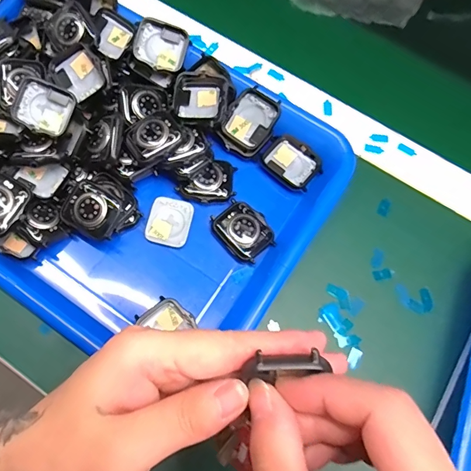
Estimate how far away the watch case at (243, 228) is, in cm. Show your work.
Opposite edges: (225, 209), (261, 252)
Real span ≈ 4.4 cm
Apparent span = √((261 - 225)² + (252 - 209)²) = 56 px
Focal length ≈ 400 px
Distance from the camera = focal length × real span / apparent span = 400 × 4.4 / 56 = 31.4 cm
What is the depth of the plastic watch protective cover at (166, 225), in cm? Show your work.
Opposite edges: (175, 199), (163, 245)
Real span ≈ 3.8 cm
Apparent span = √((175 - 163)² + (245 - 199)²) = 48 px
Distance from the camera = focal length × real span / apparent span = 400 × 3.8 / 48 = 31.7 cm
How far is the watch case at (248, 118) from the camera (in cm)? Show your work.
Opposite edges: (266, 96), (229, 150)
Real span ≈ 5.4 cm
Apparent span = √((266 - 229)² + (150 - 96)²) = 65 px
Distance from the camera = focal length × real span / apparent span = 400 × 5.4 / 65 = 33.2 cm
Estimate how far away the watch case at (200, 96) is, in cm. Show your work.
Opposite edges: (172, 97), (227, 97)
Real span ≈ 4.4 cm
Apparent span = 227 - 172 = 55 px
Distance from the camera = focal length × real span / apparent span = 400 × 4.4 / 55 = 32.0 cm
